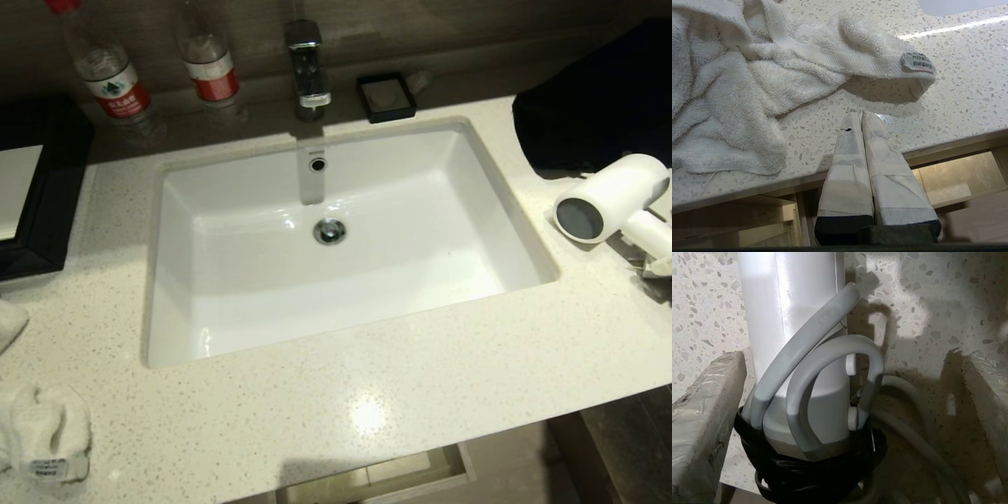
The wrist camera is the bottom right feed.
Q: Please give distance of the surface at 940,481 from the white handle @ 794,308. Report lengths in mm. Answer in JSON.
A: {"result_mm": 128}
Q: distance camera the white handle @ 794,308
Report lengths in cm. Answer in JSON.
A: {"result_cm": 8.7}
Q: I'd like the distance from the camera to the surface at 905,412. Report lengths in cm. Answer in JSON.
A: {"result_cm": 15.4}
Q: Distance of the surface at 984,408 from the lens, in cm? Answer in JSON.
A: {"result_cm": 10.3}
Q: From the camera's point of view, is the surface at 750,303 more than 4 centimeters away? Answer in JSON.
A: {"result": true}
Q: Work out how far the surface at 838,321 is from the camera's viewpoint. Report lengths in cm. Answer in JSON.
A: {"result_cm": 8.8}
